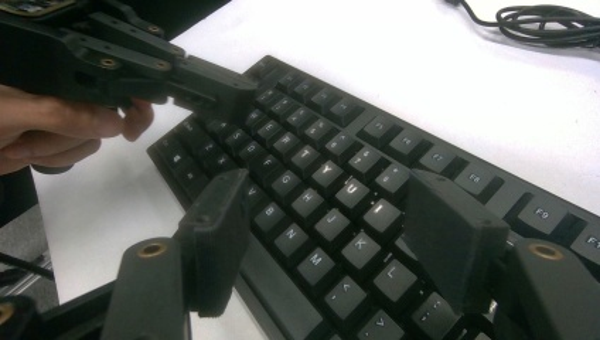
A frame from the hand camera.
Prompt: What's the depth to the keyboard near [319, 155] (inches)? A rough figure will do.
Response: 7 in

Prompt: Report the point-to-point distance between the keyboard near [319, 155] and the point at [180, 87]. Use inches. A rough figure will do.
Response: 3 in

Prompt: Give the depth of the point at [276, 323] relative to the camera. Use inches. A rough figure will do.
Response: 5 in

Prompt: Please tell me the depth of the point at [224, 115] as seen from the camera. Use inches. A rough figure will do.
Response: 7 in

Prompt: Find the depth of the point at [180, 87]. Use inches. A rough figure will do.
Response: 6 in

